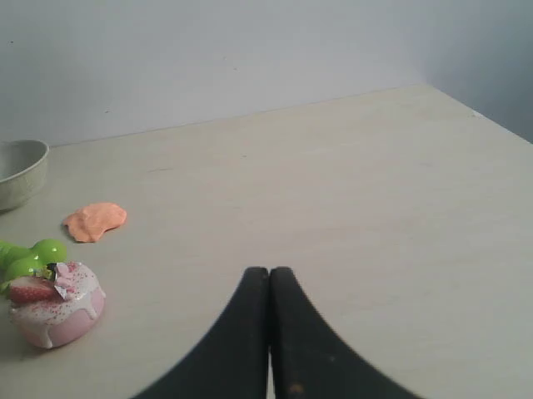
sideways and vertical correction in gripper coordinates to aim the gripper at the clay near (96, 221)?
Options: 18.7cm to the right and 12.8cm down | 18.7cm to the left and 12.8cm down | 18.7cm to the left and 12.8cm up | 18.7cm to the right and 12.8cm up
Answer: 18.7cm to the left and 12.8cm down
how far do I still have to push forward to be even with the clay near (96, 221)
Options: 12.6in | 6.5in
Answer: 12.6in
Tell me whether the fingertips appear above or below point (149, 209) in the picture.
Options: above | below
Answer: below
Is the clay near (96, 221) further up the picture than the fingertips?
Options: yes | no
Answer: yes
